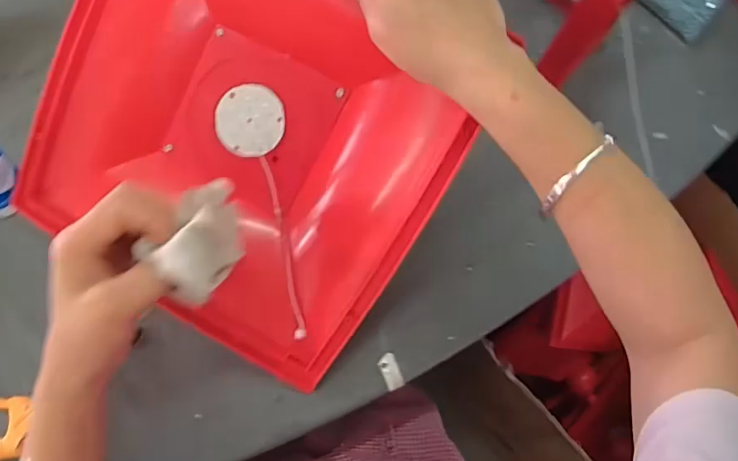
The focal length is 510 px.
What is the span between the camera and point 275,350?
0.378m

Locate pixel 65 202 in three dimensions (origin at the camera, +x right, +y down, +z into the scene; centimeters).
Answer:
(-26.0, -2.4, 38.3)

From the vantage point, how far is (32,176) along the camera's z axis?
0.345 meters

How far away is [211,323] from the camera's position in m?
0.364

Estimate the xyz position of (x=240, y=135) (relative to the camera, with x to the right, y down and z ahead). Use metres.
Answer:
(-0.099, -0.075, 0.384)

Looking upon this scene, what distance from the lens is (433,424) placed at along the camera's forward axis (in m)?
0.534

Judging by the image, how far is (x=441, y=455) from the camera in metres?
0.503

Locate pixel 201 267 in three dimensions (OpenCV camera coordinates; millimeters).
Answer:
(-87, 20, 256)

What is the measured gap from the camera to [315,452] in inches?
22.31

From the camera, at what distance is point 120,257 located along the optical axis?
0.270 m

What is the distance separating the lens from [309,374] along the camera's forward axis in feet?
1.234

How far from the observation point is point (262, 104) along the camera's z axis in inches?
14.85
